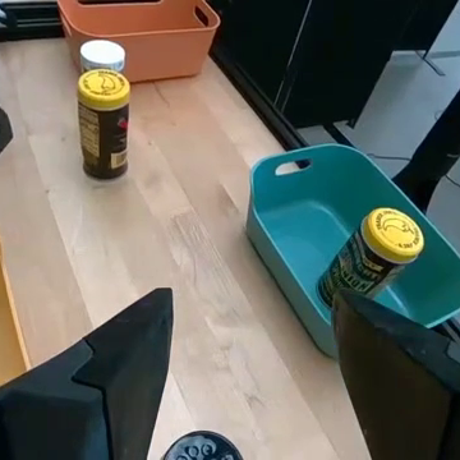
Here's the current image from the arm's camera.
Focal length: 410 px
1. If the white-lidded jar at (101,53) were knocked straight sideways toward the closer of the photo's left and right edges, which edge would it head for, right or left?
left
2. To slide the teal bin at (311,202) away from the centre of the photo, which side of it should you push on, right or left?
left
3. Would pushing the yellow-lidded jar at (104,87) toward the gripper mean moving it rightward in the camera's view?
yes
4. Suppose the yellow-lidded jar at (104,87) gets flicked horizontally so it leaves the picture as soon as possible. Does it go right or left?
left
